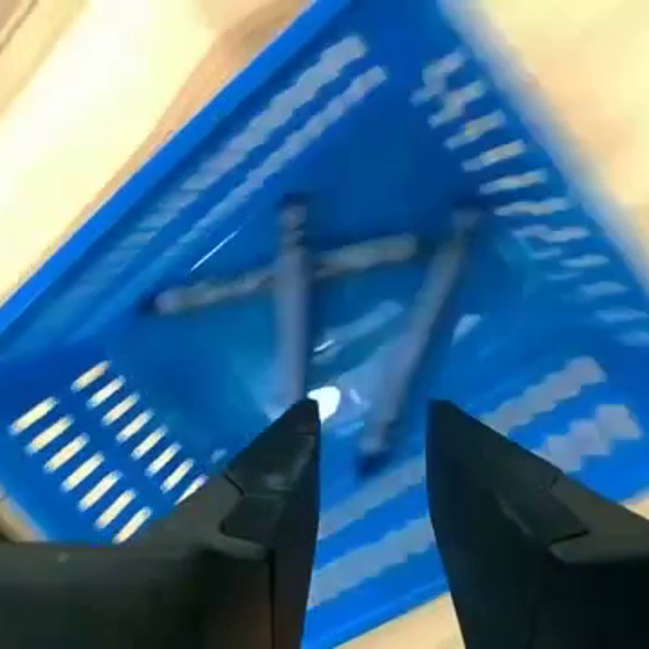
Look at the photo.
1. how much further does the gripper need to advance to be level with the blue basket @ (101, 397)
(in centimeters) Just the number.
6.8
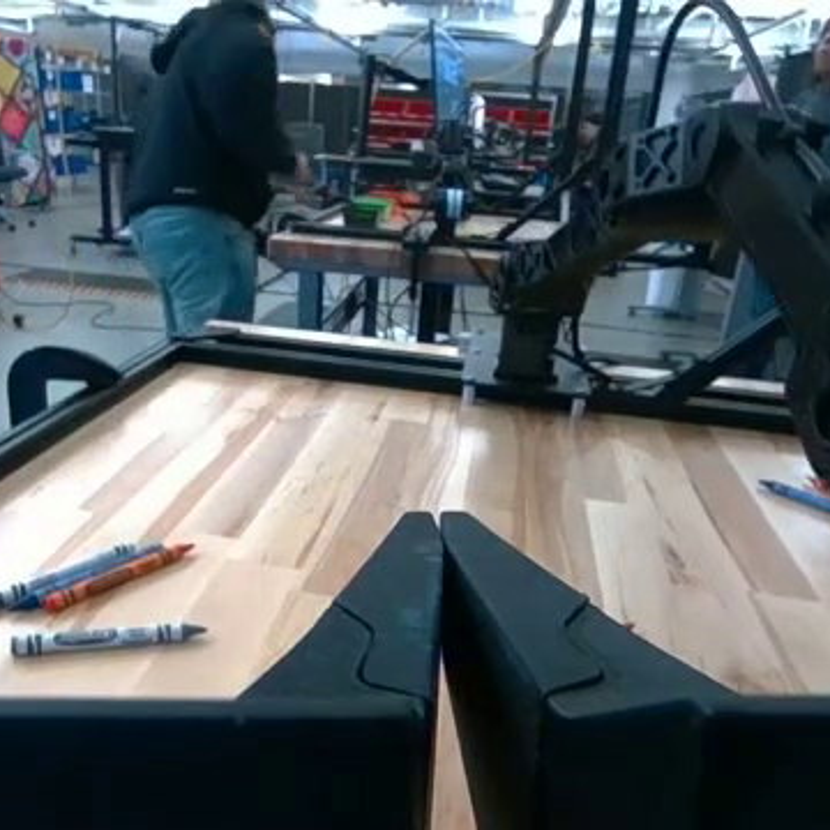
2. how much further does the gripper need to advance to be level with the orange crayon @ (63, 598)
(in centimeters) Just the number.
24.3
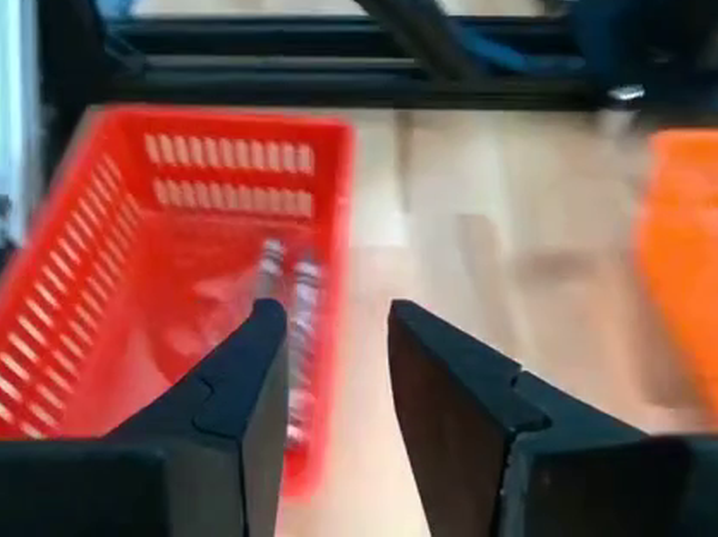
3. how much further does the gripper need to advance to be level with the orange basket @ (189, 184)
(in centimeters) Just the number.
16.1
